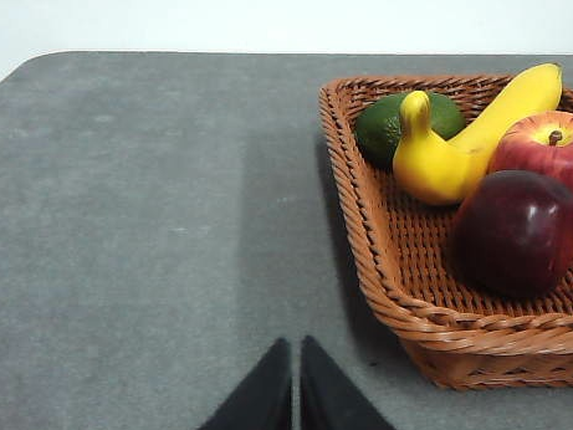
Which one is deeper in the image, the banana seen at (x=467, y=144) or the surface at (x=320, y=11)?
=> the surface at (x=320, y=11)
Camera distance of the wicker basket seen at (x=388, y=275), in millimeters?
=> 232 mm
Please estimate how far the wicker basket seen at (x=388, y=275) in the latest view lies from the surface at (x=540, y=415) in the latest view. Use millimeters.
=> 99 mm
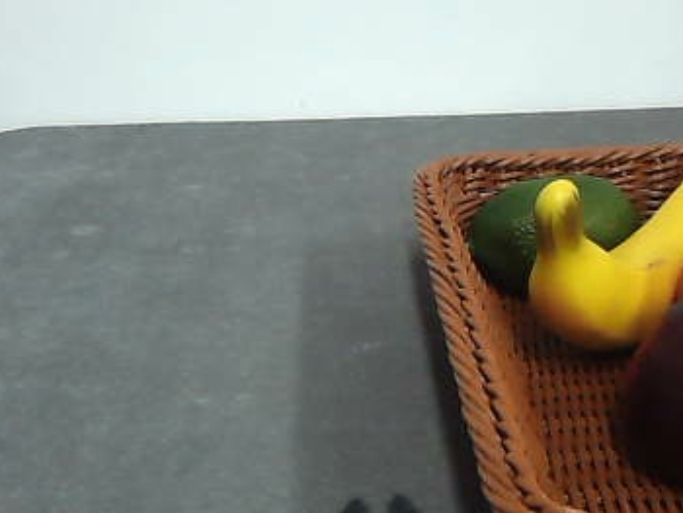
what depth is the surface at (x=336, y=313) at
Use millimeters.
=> 444 mm
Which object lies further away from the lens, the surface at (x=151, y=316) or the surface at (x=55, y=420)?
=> the surface at (x=151, y=316)
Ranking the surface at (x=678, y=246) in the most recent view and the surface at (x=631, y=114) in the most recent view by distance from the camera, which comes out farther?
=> the surface at (x=631, y=114) in the most recent view
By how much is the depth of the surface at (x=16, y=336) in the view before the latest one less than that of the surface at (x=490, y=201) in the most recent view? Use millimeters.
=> 138 mm
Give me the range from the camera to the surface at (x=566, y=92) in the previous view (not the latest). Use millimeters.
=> 423 mm
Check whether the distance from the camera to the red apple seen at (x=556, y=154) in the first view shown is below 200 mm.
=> no
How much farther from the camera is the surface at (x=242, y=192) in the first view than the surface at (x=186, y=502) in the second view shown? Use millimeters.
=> 97 mm
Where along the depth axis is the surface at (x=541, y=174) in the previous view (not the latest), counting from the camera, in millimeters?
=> 311 mm
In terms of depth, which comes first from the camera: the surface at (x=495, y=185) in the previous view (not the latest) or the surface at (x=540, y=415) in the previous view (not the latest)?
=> the surface at (x=540, y=415) in the previous view (not the latest)
